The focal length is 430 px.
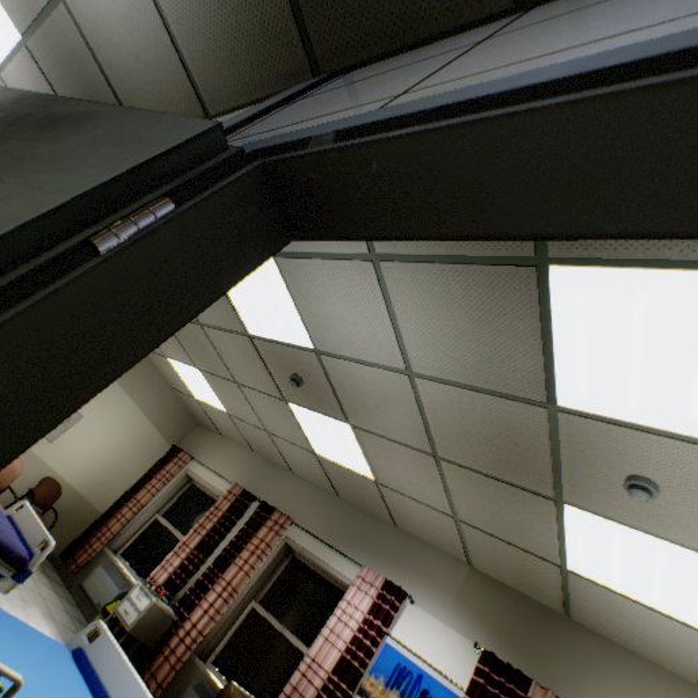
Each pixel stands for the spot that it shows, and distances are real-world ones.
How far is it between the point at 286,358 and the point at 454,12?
3229 mm

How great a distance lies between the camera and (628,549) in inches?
124

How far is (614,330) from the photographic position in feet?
7.04

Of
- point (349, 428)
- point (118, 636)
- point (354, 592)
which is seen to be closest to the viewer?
point (349, 428)

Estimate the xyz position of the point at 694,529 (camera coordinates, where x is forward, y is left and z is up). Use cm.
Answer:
(267, -202, -106)

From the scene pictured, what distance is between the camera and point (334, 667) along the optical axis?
4490 millimetres

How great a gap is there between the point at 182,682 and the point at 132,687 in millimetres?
3310

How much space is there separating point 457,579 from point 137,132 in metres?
5.33

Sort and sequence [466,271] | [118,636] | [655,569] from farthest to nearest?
[118,636] → [655,569] → [466,271]

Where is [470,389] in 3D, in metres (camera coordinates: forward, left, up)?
(3.05, -0.83, -0.28)

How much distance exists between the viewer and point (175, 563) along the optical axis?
600 centimetres

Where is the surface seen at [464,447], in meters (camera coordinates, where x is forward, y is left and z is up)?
(3.55, -0.91, -0.80)

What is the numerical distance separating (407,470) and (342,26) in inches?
146

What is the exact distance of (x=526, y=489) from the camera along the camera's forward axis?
11.3 ft

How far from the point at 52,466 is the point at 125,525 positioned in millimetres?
1517

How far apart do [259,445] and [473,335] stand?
517 centimetres

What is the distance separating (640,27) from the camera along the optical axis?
791mm

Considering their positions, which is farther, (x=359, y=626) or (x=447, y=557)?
(x=447, y=557)

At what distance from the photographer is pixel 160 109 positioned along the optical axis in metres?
3.03

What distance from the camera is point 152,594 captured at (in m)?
5.13

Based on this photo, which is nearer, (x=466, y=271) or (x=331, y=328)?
(x=466, y=271)

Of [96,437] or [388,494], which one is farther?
[96,437]

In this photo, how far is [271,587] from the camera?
5703 mm
